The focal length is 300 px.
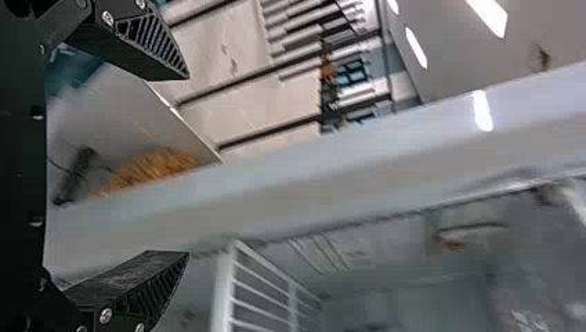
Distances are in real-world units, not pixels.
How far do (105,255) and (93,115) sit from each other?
1015 mm

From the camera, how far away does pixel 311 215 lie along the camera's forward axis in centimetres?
28.0

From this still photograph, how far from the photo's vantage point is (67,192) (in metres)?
1.163

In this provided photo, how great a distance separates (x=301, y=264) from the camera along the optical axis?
1.282ft

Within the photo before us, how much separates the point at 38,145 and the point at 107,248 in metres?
0.287

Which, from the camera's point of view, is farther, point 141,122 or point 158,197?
point 141,122

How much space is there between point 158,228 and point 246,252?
0.290ft

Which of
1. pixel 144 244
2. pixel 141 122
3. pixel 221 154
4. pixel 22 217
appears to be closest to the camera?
pixel 22 217

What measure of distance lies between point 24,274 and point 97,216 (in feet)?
0.827

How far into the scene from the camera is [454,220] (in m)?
0.306

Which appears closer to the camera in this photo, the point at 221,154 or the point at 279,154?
the point at 279,154

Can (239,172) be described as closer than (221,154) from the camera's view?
Yes

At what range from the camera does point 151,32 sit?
13.2 centimetres

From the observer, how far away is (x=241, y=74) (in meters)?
2.000

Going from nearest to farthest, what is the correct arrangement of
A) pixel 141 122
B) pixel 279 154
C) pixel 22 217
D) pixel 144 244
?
1. pixel 22 217
2. pixel 279 154
3. pixel 144 244
4. pixel 141 122

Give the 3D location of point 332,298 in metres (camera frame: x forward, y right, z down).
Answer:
(0.541, 0.063, 0.241)

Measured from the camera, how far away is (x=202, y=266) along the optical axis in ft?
1.204

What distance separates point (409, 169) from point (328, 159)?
6.3cm

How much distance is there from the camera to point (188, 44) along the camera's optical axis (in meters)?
1.423

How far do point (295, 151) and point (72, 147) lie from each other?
4.384ft

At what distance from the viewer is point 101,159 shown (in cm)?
132.0

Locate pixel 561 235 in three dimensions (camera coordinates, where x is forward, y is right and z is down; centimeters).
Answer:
(23.9, 21.2, 5.7)

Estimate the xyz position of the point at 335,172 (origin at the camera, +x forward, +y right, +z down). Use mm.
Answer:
(230, 29, 6)
